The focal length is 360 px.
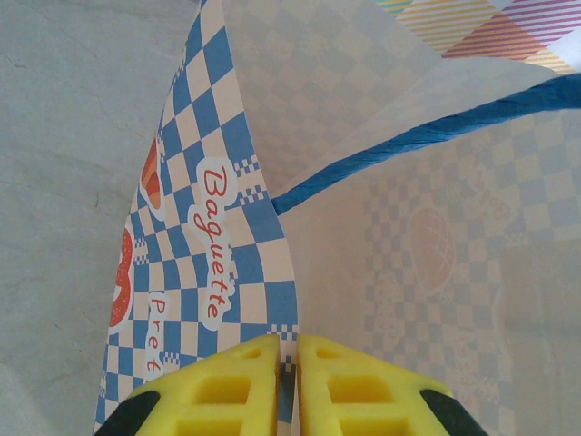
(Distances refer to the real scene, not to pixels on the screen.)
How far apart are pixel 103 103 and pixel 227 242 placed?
30.4 centimetres

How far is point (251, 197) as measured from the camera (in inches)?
3.78

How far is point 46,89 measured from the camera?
318mm

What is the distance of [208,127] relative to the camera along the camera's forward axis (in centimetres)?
10.4

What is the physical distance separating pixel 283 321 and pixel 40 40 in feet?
1.235

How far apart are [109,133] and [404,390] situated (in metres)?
0.349

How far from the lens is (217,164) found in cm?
10.4

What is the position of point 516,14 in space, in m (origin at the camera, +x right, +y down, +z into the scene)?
(0.263, -0.233, 0.400)

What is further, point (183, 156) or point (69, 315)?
point (69, 315)

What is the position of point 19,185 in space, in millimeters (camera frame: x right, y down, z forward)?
(-221, -28, 293)

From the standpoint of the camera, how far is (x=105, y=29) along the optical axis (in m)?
0.356

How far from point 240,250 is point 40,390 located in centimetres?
27.2

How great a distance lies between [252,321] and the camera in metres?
0.101

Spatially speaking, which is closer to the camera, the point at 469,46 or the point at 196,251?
the point at 196,251

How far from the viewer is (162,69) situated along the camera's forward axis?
0.375 m

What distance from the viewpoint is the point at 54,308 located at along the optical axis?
28.6 cm

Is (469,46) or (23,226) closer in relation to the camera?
(23,226)
